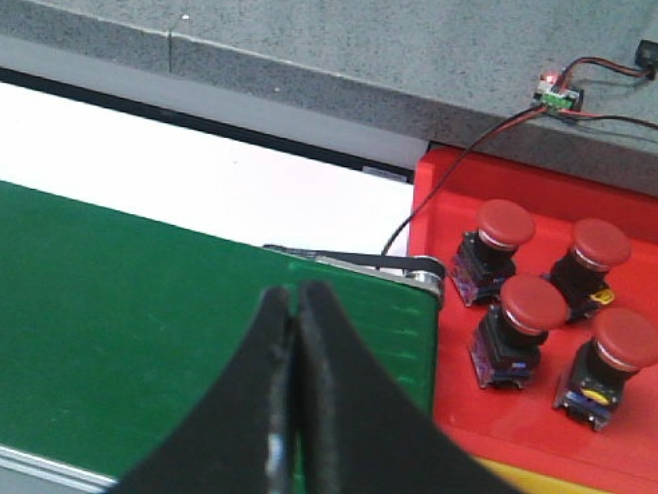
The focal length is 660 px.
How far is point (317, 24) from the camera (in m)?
0.551
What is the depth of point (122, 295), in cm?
36.2
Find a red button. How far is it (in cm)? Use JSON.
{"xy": [629, 339], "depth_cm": 37.0}
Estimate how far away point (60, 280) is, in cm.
36.4
